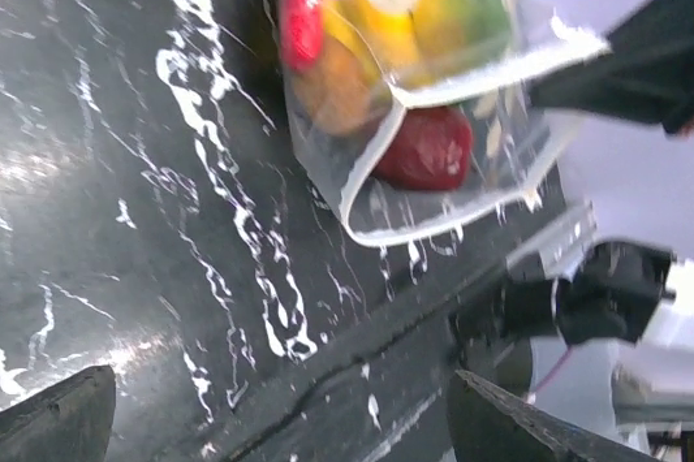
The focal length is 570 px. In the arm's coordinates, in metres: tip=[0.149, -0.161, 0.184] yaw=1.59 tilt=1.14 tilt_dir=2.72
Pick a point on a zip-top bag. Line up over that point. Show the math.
Zip-top bag: at (425, 146)
Going straight down, the gripper lands at: (39, 367)
Offset right in the image ~ 0.231 m
Offset up in the image ~ 0.153 m
Image right, in the arm's axes = (cos(yaw), sin(yaw)) = (cos(1.59), sin(1.59)) = (-0.019, 1.000)
Image up, in the arm's axes = (-sin(yaw), cos(yaw)) = (-1.000, -0.019)
Move = offset right * image right + offset up * image up = 0.231 * (-0.019, 1.000) + 0.153 * (-1.000, -0.019) = (-0.157, 0.228) m
New position = tip + move = (0.149, -0.161) + (-0.157, 0.228) = (-0.008, 0.067) m
Distance to move = sqrt((-0.157)**2 + 0.228**2) = 0.277 m
Lined up to begin with (within 0.02 m)? 0.277 >= 0.02, so no
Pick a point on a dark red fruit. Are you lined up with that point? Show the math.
Dark red fruit: at (302, 52)
Going straight down, the gripper lands at: (39, 367)
Offset right in the image ~ 0.138 m
Offset up in the image ~ 0.196 m
Image right, in the arm's axes = (cos(yaw), sin(yaw)) = (cos(1.59), sin(1.59)) = (-0.019, 1.000)
Image up, in the arm's axes = (-sin(yaw), cos(yaw)) = (-1.000, -0.019)
Move = offset right * image right + offset up * image up = 0.138 * (-0.019, 1.000) + 0.196 * (-1.000, -0.019) = (-0.199, 0.134) m
New position = tip + move = (0.149, -0.161) + (-0.199, 0.134) = (-0.050, -0.027) m
Distance to move = sqrt((-0.199)**2 + 0.134**2) = 0.240 m
Lined up (within 0.02 m)? 0.240 >= 0.02, so no
